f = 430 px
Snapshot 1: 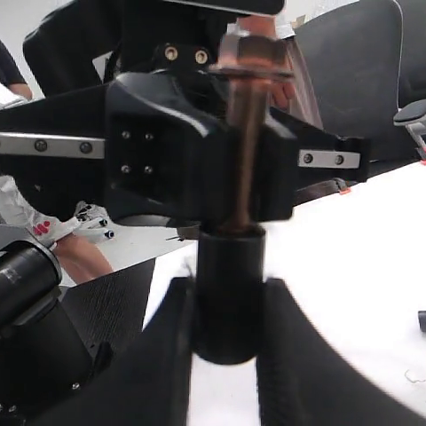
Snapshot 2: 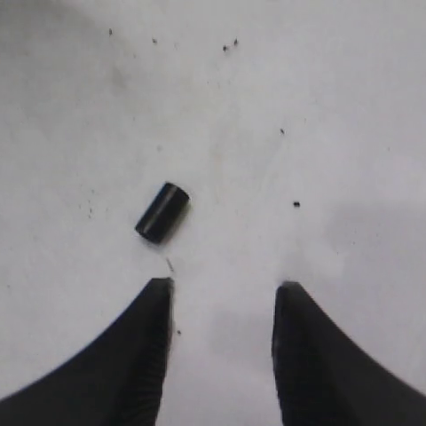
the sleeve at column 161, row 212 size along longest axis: 0.037 meters
